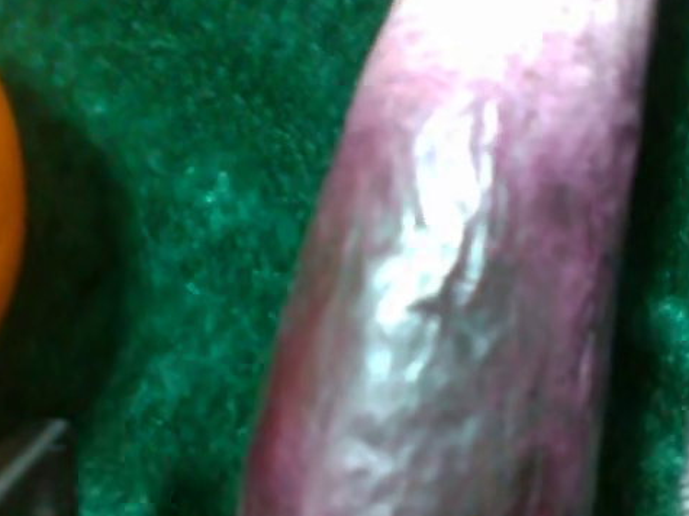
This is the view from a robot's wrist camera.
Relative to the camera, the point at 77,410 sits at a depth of 144 mm.
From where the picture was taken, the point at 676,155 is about 126 mm away.
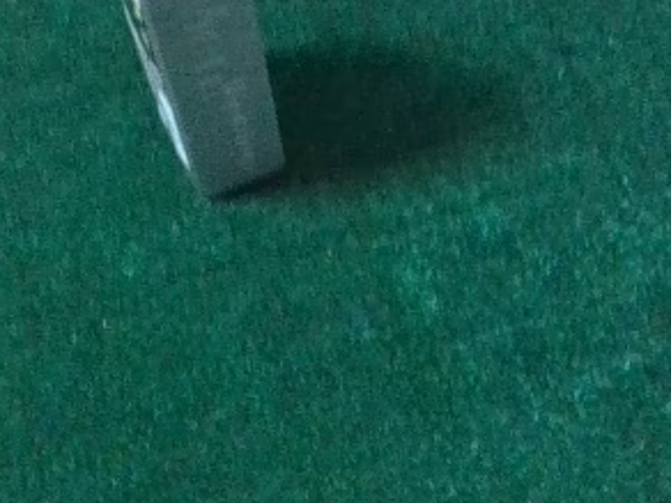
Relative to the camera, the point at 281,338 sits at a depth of 456 mm.
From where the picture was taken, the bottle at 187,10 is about 425 mm away.
